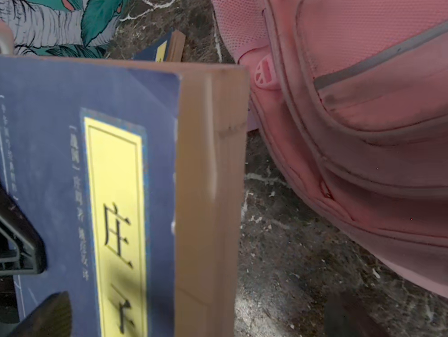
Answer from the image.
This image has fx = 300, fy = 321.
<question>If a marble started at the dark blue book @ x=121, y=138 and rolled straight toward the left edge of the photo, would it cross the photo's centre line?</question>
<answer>no</answer>
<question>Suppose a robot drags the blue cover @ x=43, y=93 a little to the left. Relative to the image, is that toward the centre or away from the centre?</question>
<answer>away from the centre</answer>
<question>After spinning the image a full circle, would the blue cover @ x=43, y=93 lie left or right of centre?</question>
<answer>left</answer>
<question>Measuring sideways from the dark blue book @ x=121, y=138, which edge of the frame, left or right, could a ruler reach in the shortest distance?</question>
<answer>left</answer>
